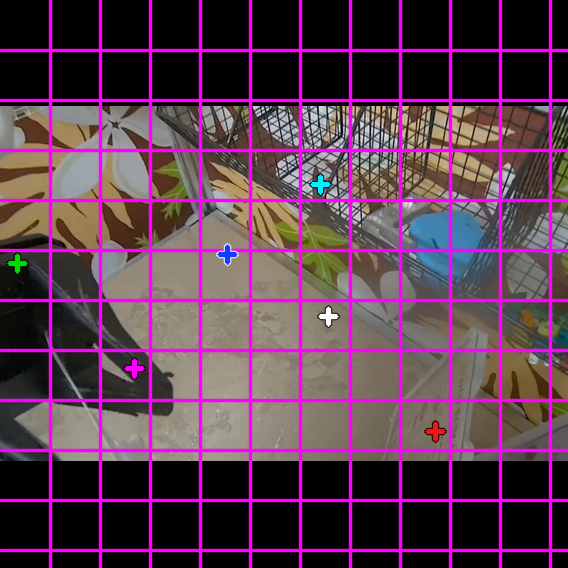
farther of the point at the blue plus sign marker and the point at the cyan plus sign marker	The point at the blue plus sign marker
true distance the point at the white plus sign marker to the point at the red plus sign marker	12.4 inches
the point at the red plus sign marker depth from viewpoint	12.7 inches
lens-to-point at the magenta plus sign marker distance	6.3 inches
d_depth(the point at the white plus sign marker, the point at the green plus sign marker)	17.8 inches
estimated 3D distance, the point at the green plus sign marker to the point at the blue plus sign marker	22.7 inches
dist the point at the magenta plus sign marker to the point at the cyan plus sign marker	17.5 inches
